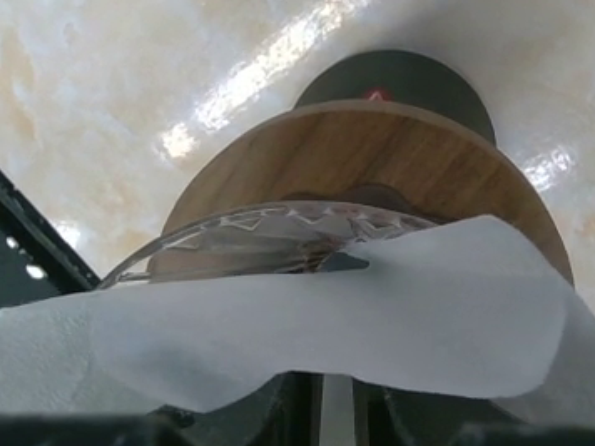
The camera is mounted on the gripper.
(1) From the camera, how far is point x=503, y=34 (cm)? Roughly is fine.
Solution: The depth of point x=503, y=34 is 26 cm.
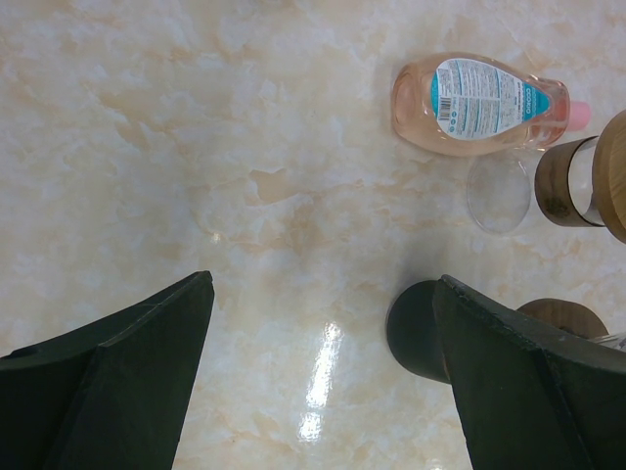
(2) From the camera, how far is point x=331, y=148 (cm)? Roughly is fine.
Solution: The depth of point x=331, y=148 is 34 cm.
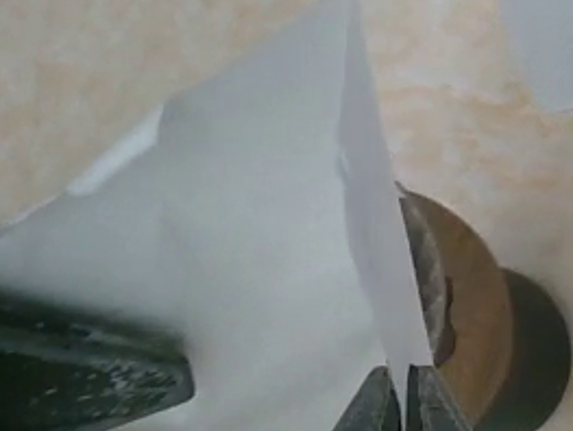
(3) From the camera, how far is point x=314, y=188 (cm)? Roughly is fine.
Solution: The depth of point x=314, y=188 is 15 cm.
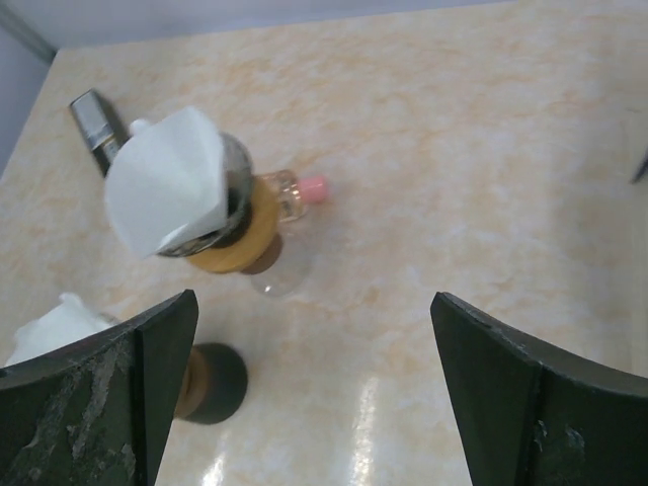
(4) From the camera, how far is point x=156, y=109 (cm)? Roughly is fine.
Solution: The depth of point x=156, y=109 is 64 cm.
